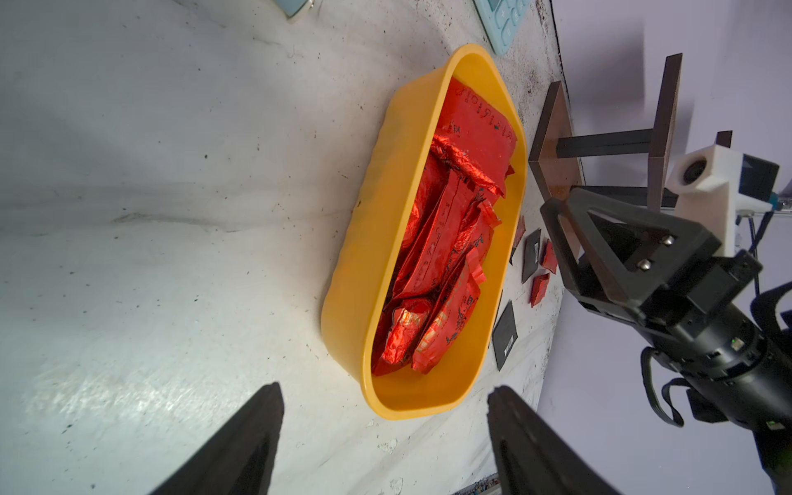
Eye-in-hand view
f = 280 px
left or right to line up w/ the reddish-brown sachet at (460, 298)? right
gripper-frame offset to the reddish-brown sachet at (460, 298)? 0.062 metres to the right, 0.062 metres down, 0.136 metres forward
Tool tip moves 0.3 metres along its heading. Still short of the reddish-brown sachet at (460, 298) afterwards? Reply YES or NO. NO
